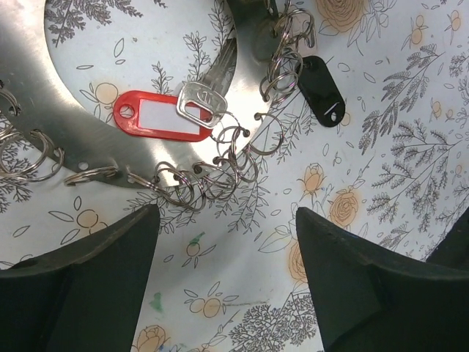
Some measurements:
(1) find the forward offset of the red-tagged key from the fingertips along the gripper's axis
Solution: Approx. 1.2 inches.
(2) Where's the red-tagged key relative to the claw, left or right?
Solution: Left.
